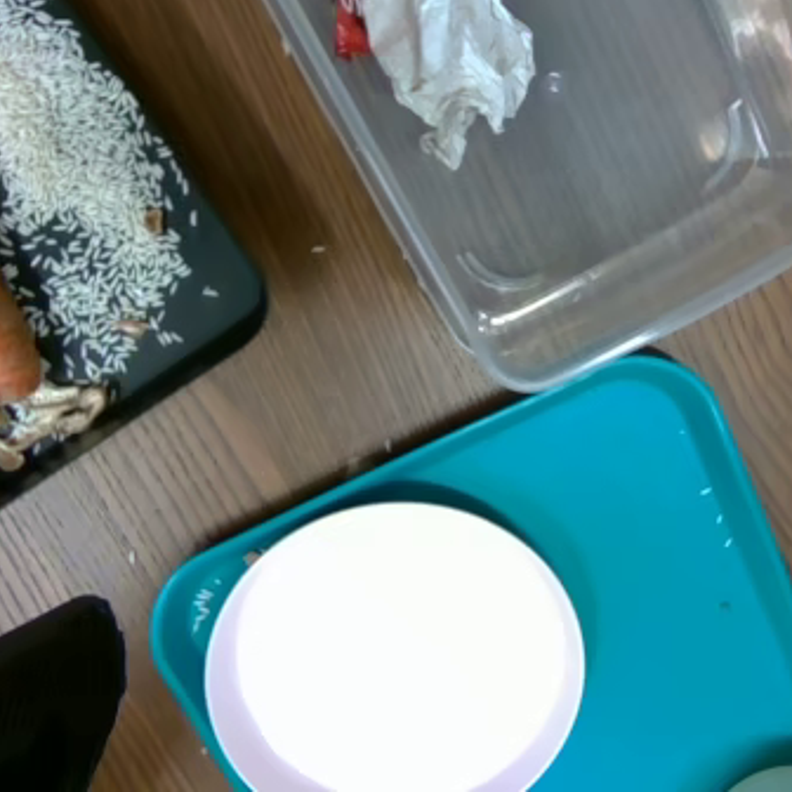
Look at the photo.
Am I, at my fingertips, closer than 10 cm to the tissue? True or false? False.
